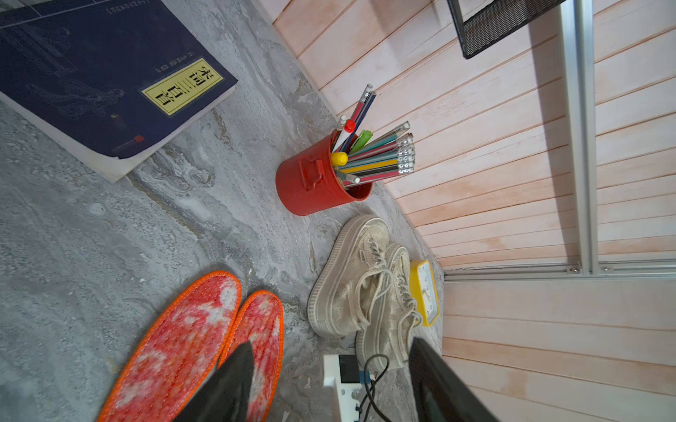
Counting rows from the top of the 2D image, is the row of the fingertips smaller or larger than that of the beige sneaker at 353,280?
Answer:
larger
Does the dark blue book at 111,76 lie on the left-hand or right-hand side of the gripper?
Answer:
left
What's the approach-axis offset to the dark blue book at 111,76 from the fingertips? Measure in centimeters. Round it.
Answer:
19 cm
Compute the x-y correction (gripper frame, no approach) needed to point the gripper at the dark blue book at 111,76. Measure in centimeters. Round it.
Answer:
21 cm to the left, then 10 cm up
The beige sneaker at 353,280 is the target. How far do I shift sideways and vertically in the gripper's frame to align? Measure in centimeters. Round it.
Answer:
3 cm to the right, then 16 cm down
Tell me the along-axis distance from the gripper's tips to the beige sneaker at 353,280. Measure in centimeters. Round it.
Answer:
23 cm
